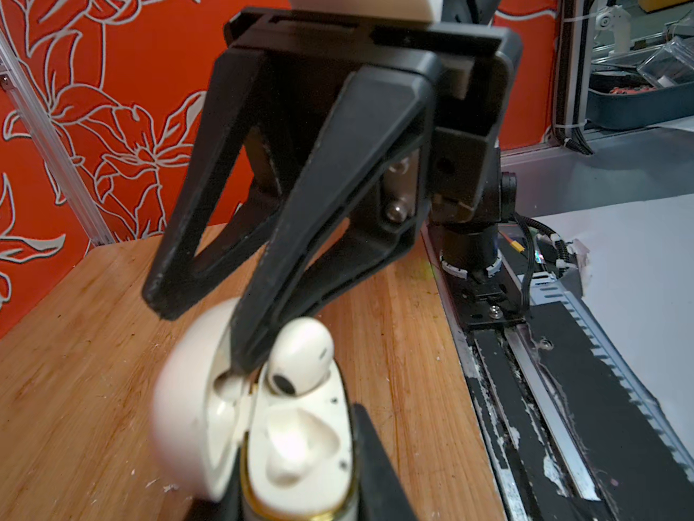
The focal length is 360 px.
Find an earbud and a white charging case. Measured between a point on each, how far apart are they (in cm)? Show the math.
Earbud: at (300, 359), depth ≈ 8.4 cm
White charging case: at (300, 479), depth ≈ 6.4 cm
Gap across the image ≈ 1.3 cm
Depth gap = 8.4 - 6.4 = 2.0 cm
Total distance = √(gap across the image² + depth gap²) = √(1.3² + 2.0²) = 2.4 cm
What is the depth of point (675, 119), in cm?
60.8
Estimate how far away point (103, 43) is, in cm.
68.9
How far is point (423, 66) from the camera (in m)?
0.091
